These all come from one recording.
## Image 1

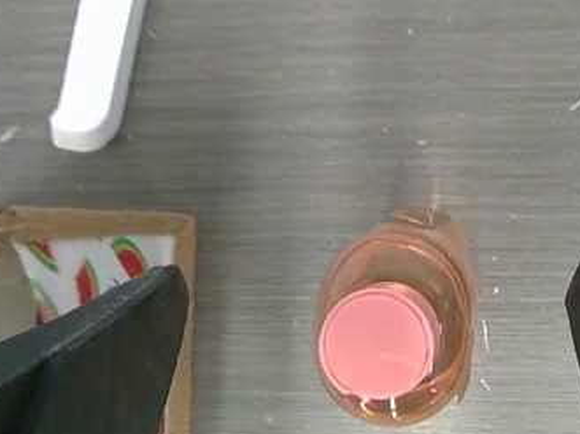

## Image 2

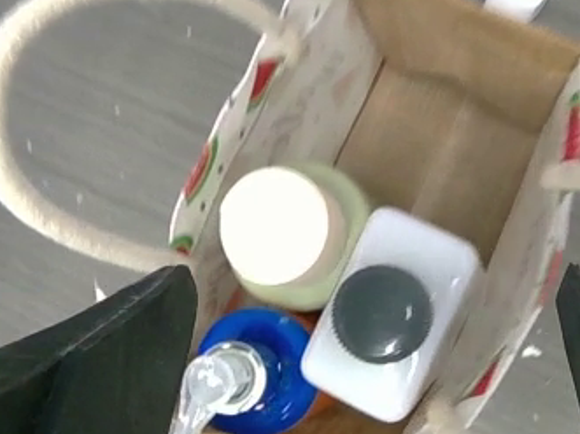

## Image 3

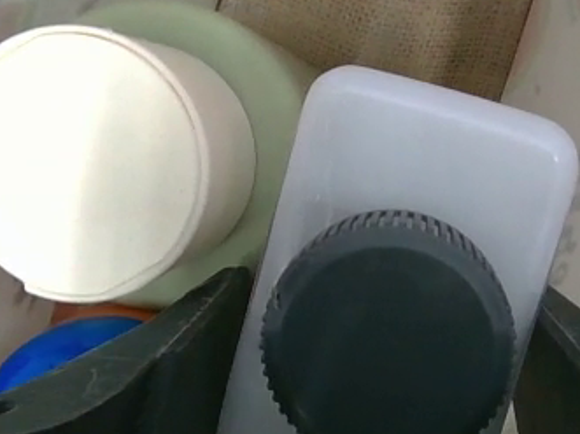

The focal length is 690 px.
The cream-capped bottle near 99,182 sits 11.9 centimetres from the camera.
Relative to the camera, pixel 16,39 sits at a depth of 11.9 centimetres.
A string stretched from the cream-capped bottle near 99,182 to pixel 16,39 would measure 2.7 centimetres.
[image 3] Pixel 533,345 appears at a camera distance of 11.0 centimetres.
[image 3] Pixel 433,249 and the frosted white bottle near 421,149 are 1.8 centimetres apart.
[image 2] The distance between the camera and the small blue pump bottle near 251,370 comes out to 27.3 centimetres.
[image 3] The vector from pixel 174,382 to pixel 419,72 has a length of 18.9 centimetres.
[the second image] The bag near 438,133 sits 42.3 centimetres from the camera.
